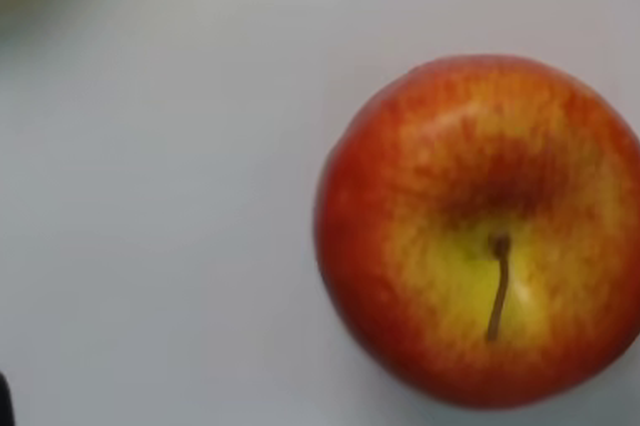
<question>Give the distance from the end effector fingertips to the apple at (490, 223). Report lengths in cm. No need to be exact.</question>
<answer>10 cm</answer>
